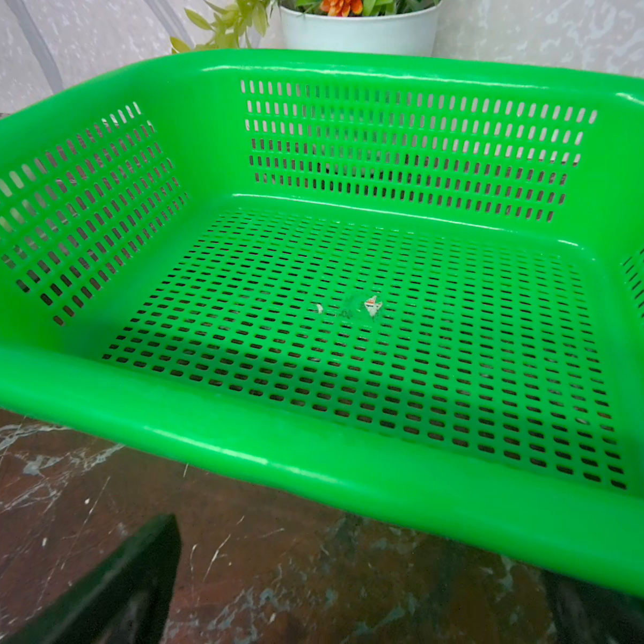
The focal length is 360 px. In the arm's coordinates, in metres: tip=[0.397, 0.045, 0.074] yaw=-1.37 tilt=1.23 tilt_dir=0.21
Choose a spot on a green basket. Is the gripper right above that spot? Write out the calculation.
Green basket: at (495, 305)
Where the gripper would land: (355, 531)
Offset right in the picture ≈ 0.089 m
Offset up in the picture ≈ 0.141 m
Picture right, in the arm's axes = (cos(yaw), sin(yaw)) = (cos(-1.37), sin(-1.37)) = (0.199, -0.980)
Picture up, in the arm's axes = (-sin(yaw), cos(yaw)) = (0.980, 0.199)
Move = offset right · picture right + offset up · picture up = 0.089 · (0.199, -0.980) + 0.141 · (0.980, 0.199) = (0.156, -0.059) m
New position = tip + move = (0.397, 0.045) + (0.156, -0.059) = (0.553, -0.014) m
Length of the move = √(0.156² + (-0.059)²) = 0.167 m
Lined up (within 0.02 m)? 0.167 ≥ 0.02, so no
